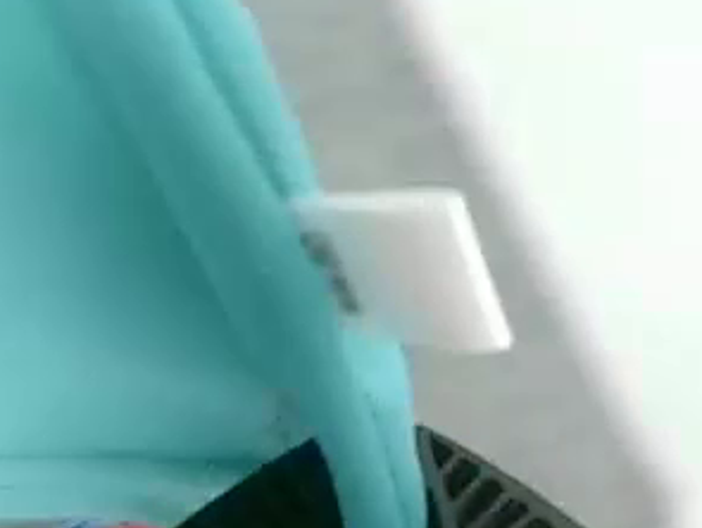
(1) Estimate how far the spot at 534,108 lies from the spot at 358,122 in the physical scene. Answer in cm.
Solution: Taking depth into account, the spot at 358,122 and the spot at 534,108 are 11.1 cm apart.
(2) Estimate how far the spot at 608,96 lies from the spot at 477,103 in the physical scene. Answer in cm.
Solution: Taking depth into account, the spot at 477,103 and the spot at 608,96 are 7.0 cm apart.
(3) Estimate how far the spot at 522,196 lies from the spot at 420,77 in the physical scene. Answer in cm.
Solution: Taking depth into account, the spot at 420,77 and the spot at 522,196 are 9.7 cm apart.
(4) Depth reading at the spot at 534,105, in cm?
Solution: The spot at 534,105 sits 55.5 cm from the camera.
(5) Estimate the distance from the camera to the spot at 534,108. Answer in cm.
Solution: The spot at 534,108 is at a depth of 55.6 cm.
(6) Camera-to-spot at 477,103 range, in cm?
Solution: The distance from the camera to the spot at 477,103 comes out to 56.2 cm.
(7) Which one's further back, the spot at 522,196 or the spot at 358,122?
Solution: For the spot at 522,196 versus the spot at 358,122, the deeper object is the spot at 522,196.
